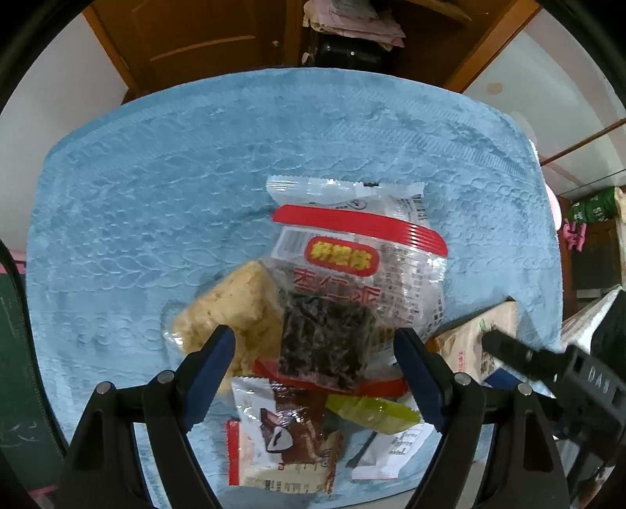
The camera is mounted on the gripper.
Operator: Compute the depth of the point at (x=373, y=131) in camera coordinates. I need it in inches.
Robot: ~5.8 in
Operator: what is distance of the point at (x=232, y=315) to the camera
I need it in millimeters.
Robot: ~102 mm
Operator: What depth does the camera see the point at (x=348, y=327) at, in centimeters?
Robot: ~9.8 cm
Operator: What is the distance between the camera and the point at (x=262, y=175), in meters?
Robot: ~0.136 m
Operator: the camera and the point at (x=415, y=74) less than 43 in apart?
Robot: yes
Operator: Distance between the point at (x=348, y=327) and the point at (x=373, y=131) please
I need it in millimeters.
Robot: ~133 mm
